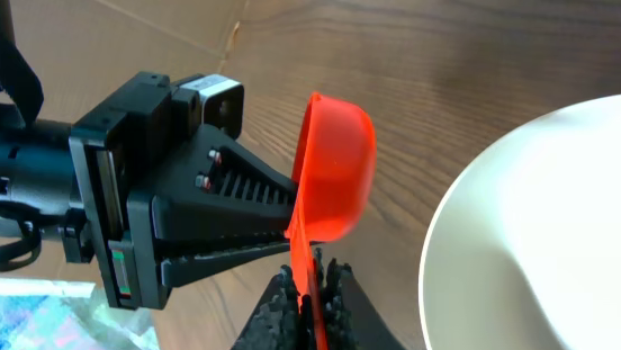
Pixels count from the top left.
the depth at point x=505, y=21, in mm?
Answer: 310 millimetres
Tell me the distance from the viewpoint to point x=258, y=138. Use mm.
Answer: 601 millimetres
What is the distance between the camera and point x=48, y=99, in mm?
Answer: 673 millimetres
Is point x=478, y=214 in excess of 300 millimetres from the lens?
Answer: no
